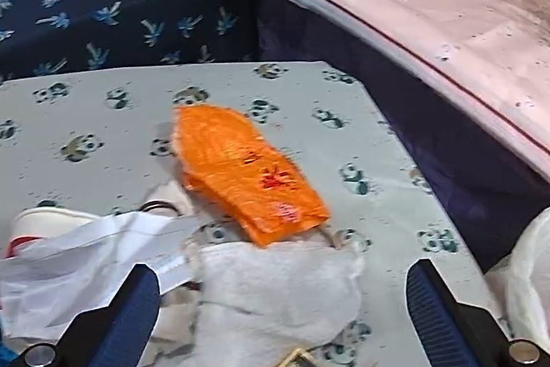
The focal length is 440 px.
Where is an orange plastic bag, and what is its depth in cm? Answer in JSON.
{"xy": [247, 172], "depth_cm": 30.2}
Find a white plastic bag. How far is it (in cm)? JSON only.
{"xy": [82, 272], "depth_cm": 19.1}
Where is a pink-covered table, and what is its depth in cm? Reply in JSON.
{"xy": [491, 24], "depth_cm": 61.3}
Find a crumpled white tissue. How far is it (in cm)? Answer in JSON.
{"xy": [279, 301], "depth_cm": 24.8}
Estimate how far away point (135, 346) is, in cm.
9.2
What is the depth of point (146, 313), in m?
0.102
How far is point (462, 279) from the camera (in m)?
0.299
